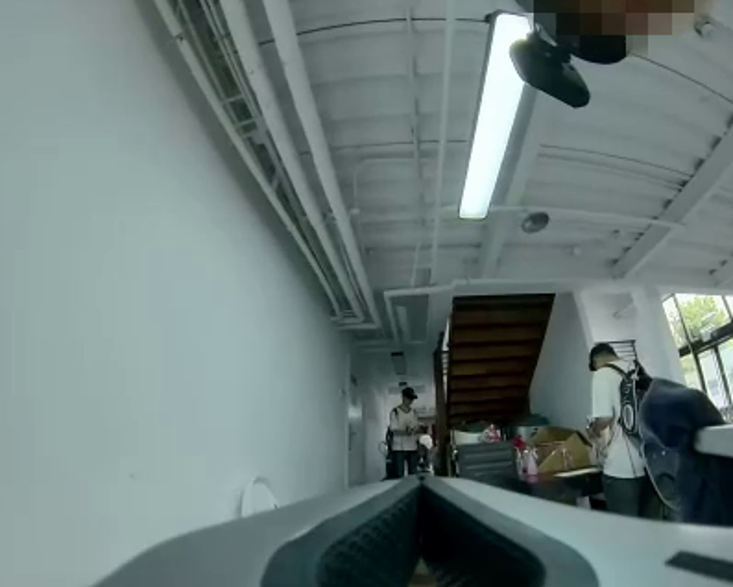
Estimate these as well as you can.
The distance from the camera to the surface at <486, 248> is 2.33 m.
From the lens, the surface at <375, 235> is about 2.43 m away.
Along the optical axis, the surface at <366, 373> is offset behind the surface at <224, 460> by 2.91 m.
The photo places the surface at <366, 466> at a depth of 3.45 m.
Relative to the camera, the surface at <168, 399> sits at a depth of 0.89 m.
A string stretched from the surface at <213, 375> to the surface at <168, 399> would measure 0.28 m.
The scene depth at the surface at <213, 375> is 1.17 m.
